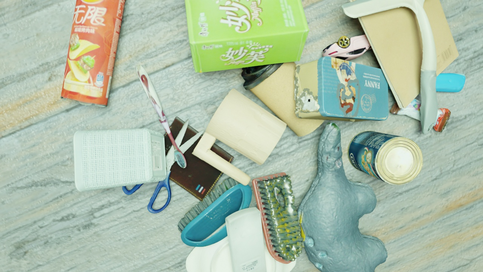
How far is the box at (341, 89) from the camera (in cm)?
54.0
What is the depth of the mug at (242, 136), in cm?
55.3
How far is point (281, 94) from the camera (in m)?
0.514
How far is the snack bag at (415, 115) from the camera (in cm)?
60.6
